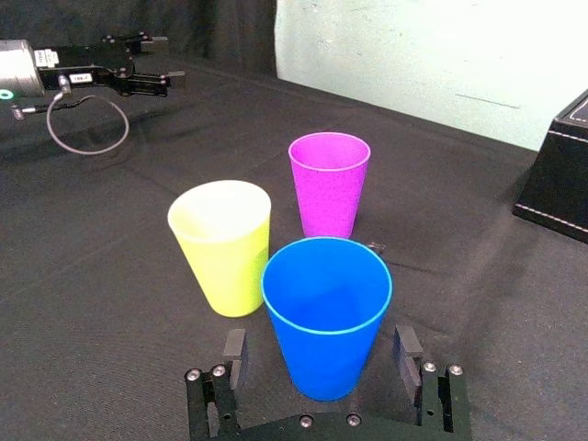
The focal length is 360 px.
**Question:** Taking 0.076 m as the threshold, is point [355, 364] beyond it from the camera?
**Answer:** yes

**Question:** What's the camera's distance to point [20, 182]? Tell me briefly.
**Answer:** Point [20, 182] sits about 0.414 m away.

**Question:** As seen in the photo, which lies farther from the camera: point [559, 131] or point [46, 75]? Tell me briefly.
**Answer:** Point [46, 75] is farther.

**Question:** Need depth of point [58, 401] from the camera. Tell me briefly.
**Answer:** It's about 0.214 m away.

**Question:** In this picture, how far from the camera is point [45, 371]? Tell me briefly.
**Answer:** 0.229 m from the camera.

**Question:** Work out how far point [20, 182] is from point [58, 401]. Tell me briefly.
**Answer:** Best guess: 0.309 m.

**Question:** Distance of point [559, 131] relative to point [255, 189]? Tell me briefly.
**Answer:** About 0.244 m.

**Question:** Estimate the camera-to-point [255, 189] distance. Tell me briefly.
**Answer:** The depth is 0.240 m.

